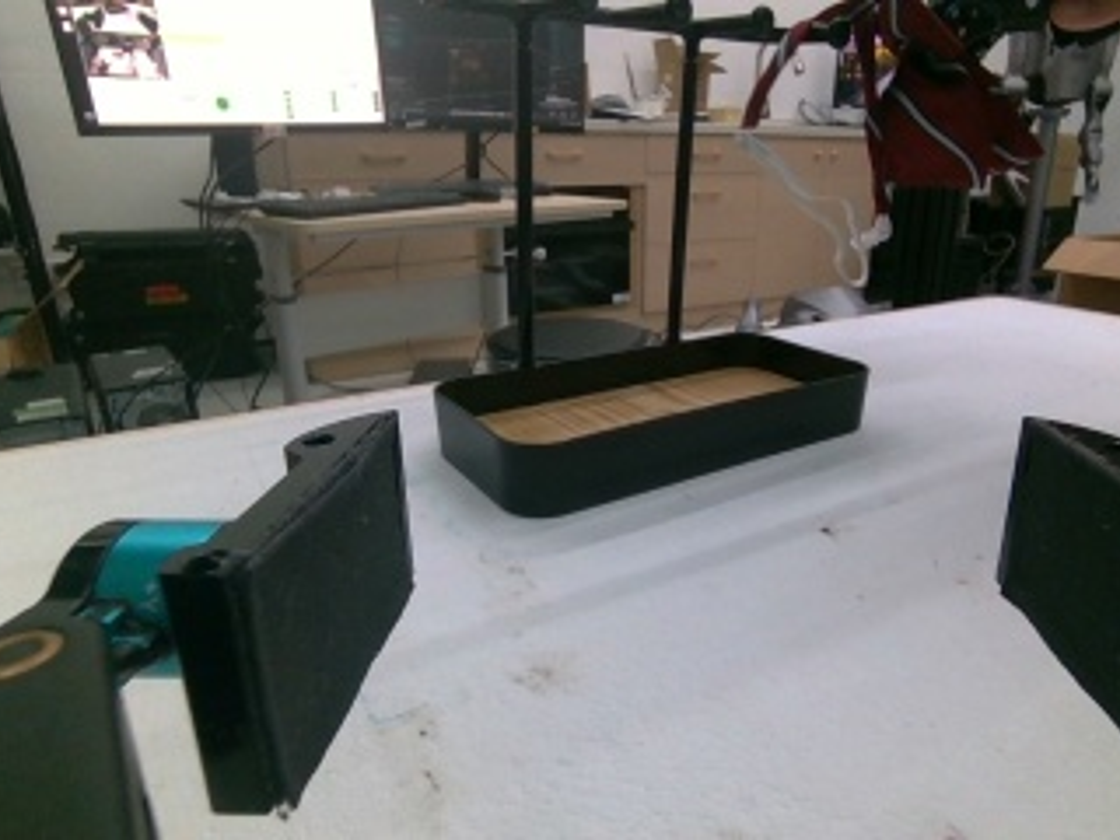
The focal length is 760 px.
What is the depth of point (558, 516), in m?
0.291
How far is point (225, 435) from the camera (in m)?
0.368
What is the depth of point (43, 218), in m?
2.442
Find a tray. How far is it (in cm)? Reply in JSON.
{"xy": [554, 411], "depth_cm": 37.3}
